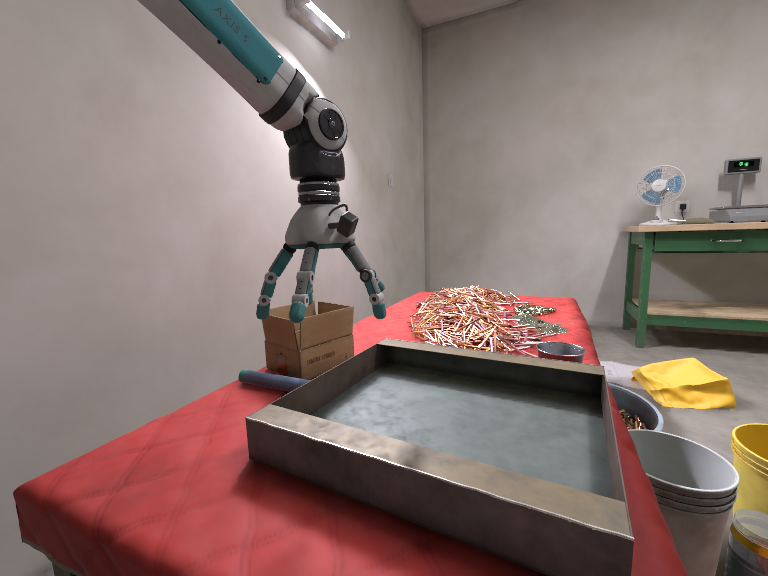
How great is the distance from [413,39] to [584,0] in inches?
51.03

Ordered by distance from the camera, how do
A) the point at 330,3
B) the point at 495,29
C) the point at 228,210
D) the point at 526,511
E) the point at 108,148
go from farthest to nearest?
the point at 495,29, the point at 330,3, the point at 228,210, the point at 108,148, the point at 526,511

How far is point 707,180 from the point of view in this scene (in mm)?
2515

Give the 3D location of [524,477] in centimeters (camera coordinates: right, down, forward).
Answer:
(15.8, 21.3, 40.0)

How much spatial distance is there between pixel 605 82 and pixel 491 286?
177.4 centimetres

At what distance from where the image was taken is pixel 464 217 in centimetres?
325.4

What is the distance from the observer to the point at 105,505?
18.69 inches

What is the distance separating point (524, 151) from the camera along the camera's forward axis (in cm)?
297.0

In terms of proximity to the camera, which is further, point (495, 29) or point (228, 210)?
point (495, 29)

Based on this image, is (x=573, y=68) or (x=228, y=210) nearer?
(x=228, y=210)

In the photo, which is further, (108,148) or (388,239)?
(388,239)

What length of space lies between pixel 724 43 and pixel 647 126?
611 mm

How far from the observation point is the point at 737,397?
1.64m

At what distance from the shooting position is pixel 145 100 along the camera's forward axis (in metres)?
1.04

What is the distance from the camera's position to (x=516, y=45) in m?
2.88

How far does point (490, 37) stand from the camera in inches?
116.15

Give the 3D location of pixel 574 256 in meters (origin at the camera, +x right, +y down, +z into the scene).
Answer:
(1.572, -0.260, 2.931)

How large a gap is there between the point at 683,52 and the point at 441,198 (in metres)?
1.94

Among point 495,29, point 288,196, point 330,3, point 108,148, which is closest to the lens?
point 108,148

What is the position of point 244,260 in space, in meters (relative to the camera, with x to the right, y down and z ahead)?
(-0.553, -0.109, 1.408)

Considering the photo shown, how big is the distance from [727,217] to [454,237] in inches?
72.65

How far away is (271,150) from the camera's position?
152.2 cm

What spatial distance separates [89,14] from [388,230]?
6.362 feet
